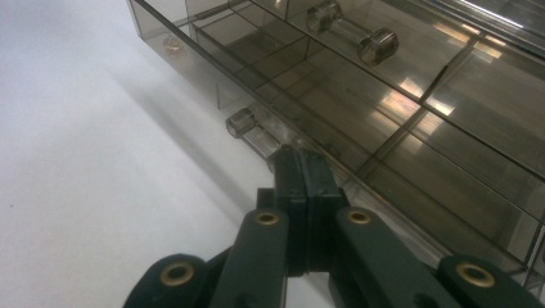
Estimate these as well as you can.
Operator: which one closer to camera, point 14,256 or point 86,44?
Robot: Point 14,256
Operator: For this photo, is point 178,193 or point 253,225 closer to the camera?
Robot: Point 253,225
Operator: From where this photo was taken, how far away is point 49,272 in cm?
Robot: Around 13.1 cm
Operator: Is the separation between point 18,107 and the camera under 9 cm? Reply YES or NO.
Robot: NO
